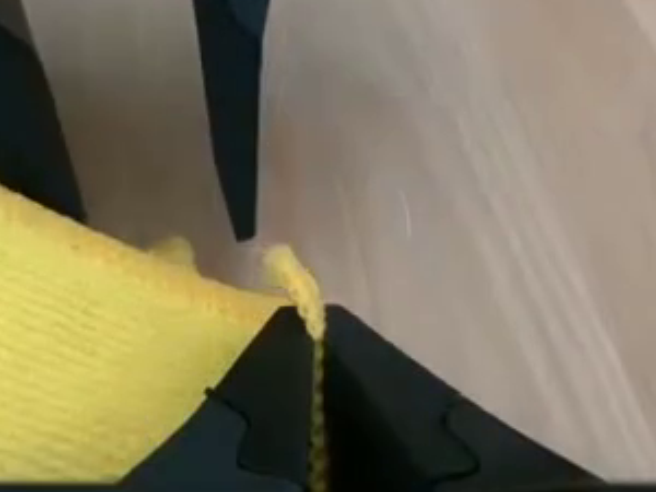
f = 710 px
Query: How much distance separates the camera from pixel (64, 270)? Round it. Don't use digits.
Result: Eleven centimetres
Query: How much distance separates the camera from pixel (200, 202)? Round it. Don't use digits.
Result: Fifteen centimetres
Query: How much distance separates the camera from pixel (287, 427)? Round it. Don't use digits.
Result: Seven centimetres
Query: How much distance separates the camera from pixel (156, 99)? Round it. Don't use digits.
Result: Sixteen centimetres
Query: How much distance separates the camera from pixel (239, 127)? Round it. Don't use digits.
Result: Fourteen centimetres
